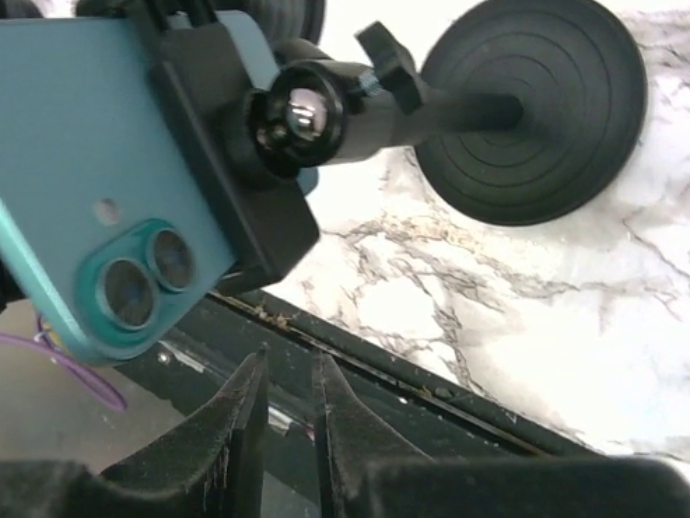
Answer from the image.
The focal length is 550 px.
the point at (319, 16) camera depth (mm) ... 332
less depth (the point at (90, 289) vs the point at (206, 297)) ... point at (90, 289)
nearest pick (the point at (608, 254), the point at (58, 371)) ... point at (608, 254)
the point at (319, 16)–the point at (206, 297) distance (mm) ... 231
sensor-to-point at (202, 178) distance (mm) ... 145
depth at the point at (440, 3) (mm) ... 299
